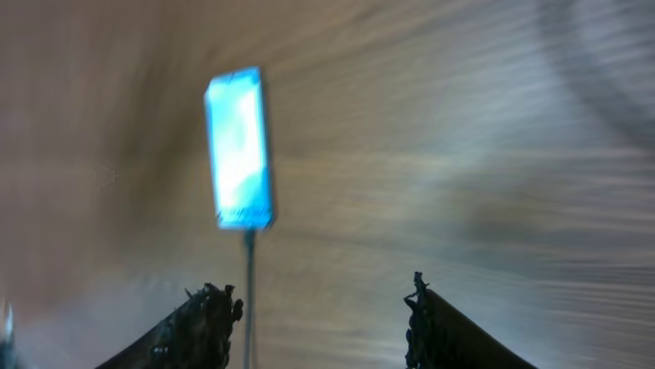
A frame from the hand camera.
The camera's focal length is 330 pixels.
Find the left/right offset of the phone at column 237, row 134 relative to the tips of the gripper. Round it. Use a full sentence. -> To line the gripper up with the phone at column 237, row 134, it needs to move 9 cm to the left.
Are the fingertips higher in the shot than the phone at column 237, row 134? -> No.
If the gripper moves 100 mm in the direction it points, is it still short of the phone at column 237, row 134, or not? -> Yes.
